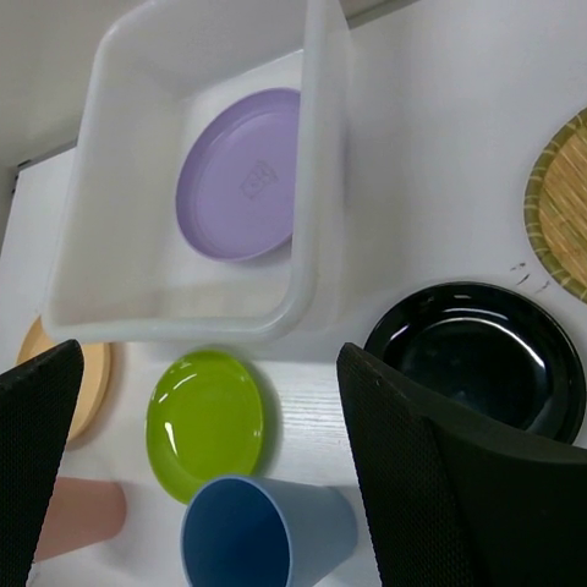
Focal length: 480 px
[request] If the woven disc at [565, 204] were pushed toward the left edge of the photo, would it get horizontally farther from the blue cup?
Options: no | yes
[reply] no
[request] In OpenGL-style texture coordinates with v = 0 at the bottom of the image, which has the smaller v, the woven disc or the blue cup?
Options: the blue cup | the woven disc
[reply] the blue cup
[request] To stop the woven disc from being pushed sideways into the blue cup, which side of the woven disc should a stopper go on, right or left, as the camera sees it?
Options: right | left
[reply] left
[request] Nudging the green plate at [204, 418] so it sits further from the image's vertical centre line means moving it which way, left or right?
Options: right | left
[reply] left
